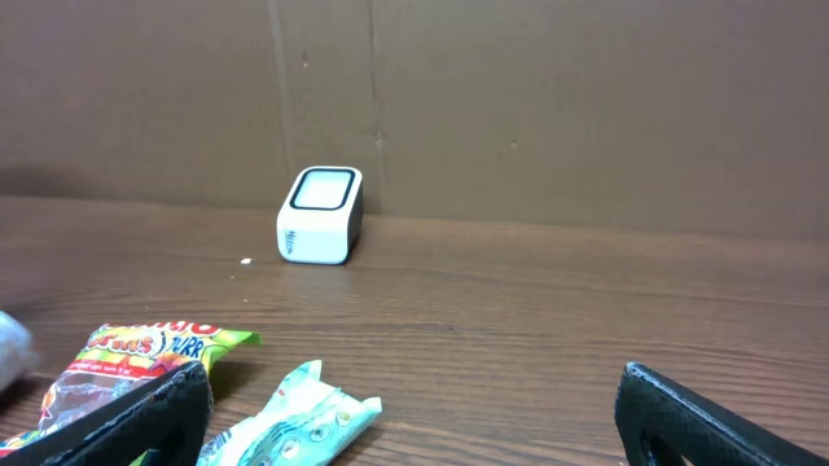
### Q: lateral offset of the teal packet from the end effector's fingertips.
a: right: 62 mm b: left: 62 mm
b

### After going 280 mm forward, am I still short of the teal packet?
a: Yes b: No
b

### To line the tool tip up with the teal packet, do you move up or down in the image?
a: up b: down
b

